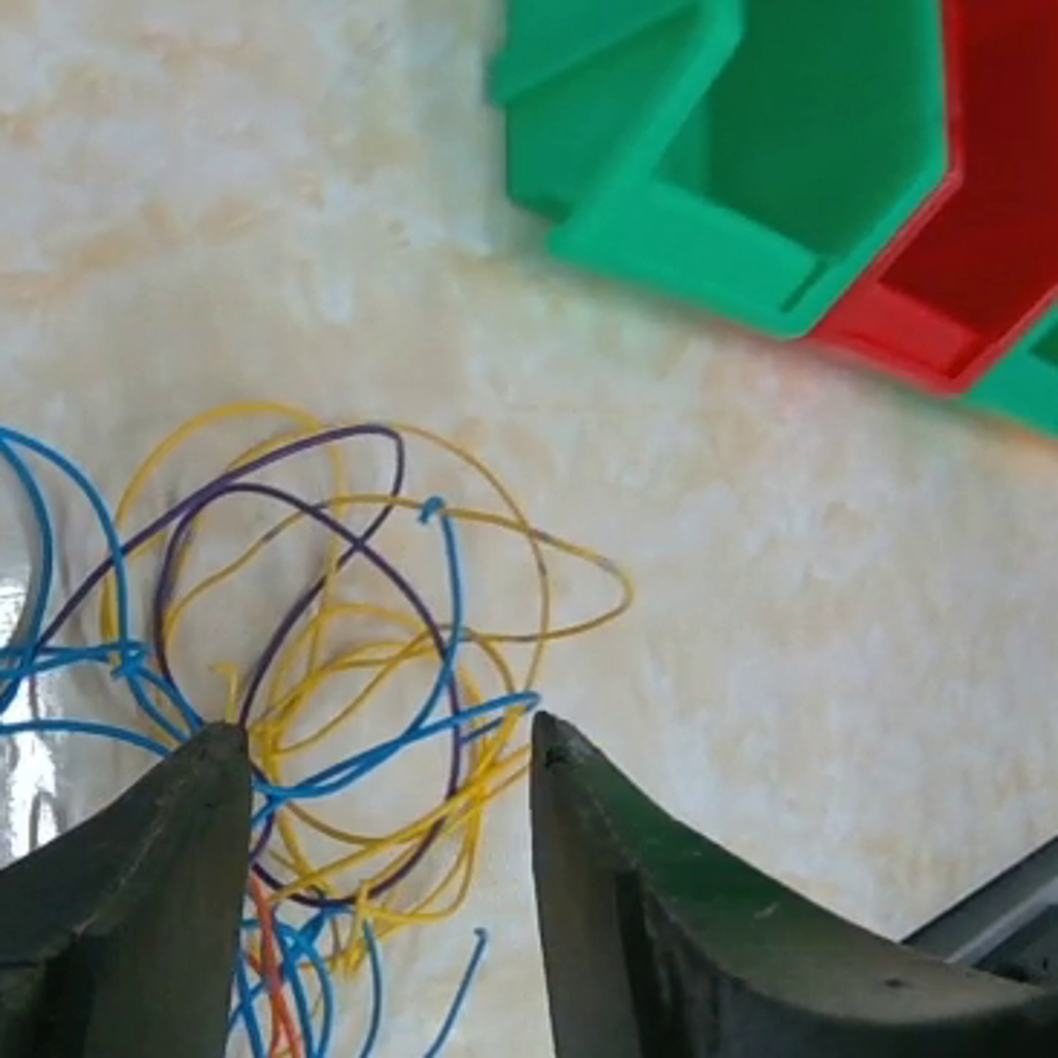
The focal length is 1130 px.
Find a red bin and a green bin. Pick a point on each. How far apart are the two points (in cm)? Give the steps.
Red bin: at (995, 241), depth ≈ 43.3 cm
Green bin: at (648, 154), depth ≈ 28.3 cm
Offset across the image ≈ 17.3 cm
Depth offset = 43.3 - 28.3 = 15.0 cm
Total distance = √(offset across the image² + depth offset²) = √(17.3² + 15.0²) = 22.9 cm
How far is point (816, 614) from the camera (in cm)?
42.7
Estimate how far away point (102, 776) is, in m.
0.236
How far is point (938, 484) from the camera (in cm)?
50.1
